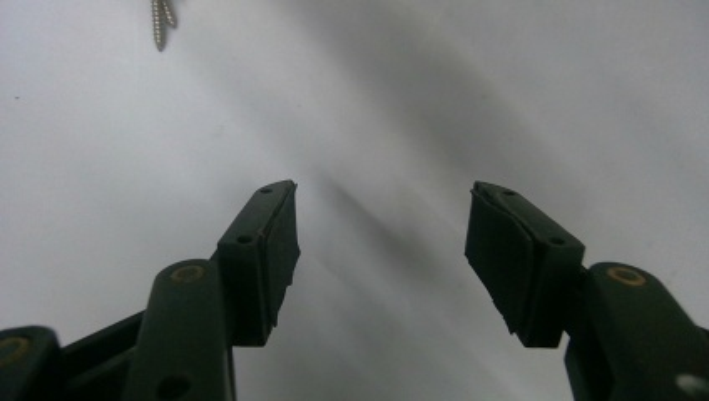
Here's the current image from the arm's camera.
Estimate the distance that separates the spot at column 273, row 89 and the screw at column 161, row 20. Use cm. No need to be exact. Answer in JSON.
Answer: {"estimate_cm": 4}
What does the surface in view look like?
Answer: Plain, pale grey-white, with soft shadows
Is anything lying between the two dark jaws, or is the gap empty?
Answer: The gap between the two jaws is empty, with only the bare surface visible below.
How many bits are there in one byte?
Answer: Eight bits
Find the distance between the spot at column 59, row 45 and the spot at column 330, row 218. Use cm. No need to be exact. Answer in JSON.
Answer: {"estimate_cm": 10}
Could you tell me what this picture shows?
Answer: It shows the two dark jaws of an open gripper above a pale surface, with a couple of metal screws partly in view at the top left.
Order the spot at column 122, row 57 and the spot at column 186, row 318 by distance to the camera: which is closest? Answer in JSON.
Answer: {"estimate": "spot at column 186, row 318"}
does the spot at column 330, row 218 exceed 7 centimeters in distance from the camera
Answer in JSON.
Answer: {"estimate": true}
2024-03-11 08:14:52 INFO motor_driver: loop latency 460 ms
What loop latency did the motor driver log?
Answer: 460 ms
